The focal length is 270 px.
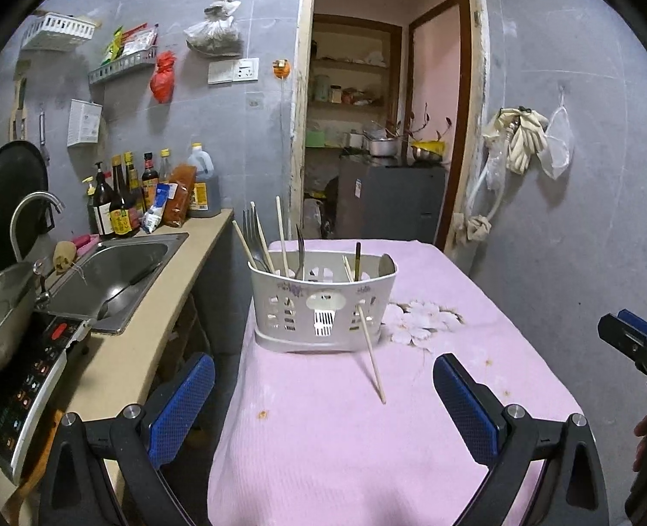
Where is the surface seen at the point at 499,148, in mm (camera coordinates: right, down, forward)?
(651, -438, 758)

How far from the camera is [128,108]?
64.9 cm

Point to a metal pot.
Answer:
(6, 311)

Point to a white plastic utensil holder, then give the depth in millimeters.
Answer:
(324, 311), 320 millimeters

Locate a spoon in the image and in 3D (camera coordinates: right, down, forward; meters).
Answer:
(300, 255), at (-0.030, -0.009, 0.346)

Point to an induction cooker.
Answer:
(27, 389)

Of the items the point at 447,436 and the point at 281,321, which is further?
the point at 281,321

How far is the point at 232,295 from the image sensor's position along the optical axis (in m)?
1.077

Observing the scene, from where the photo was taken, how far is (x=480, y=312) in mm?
461

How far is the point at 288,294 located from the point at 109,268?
2.293 ft

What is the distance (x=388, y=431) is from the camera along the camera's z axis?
0.248 meters

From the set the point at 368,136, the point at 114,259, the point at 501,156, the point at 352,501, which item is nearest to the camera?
the point at 352,501

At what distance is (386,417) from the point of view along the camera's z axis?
0.265 m

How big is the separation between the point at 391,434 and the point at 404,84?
2265 mm

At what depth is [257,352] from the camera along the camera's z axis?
0.354 metres

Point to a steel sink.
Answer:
(113, 277)

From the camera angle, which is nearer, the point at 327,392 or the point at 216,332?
the point at 327,392

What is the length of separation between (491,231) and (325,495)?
3.757 ft

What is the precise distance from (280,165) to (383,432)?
84.4 cm

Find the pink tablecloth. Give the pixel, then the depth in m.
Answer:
(328, 432), 0.248 m

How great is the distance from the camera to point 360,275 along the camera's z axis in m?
0.371

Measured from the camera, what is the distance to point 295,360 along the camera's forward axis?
1.130 ft

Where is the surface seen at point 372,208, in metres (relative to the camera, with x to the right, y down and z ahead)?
(0.257, -0.289, 1.352)
